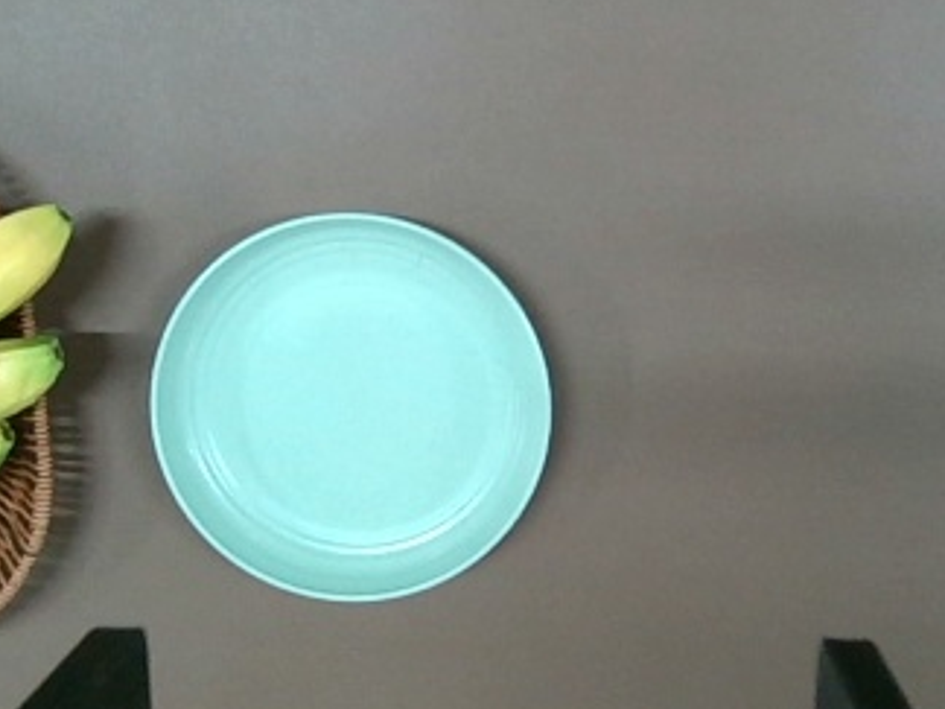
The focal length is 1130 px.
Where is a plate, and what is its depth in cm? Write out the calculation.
Position in the image: (354, 407)
Edge pixels: (150, 408), (552, 408)
Apparent size = 552 - 150 = 402 px
Real size ≈ 20.0 cm
Depth = focal length · real size / apparent size = 1130 · 20.0 / 402 = 56.2 cm
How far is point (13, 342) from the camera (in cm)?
52.4
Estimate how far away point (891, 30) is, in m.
0.566
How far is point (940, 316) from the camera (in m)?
0.587
